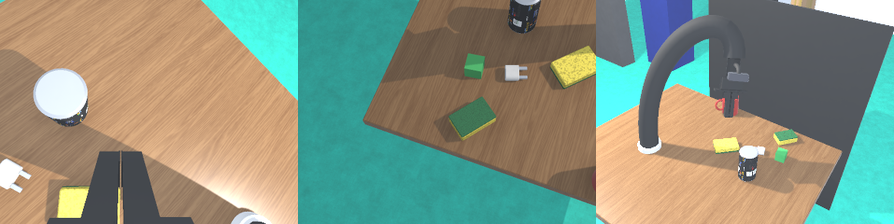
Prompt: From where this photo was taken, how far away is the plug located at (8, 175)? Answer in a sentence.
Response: Along the camera's viewing axis, the plug located at (8, 175) is 10.9 in out.

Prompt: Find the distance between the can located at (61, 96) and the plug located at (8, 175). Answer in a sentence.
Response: Measured in 3D, the distance from the can located at (61, 96) to the plug located at (8, 175) is 6.6 in.

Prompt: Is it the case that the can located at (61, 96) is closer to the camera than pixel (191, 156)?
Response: Yep

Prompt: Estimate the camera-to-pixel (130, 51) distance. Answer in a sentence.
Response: From the lens, pixel (130, 51) is about 15.5 in away.

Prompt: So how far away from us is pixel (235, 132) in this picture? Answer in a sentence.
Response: The z-distance from the camera to pixel (235, 132) is 17.3 in.

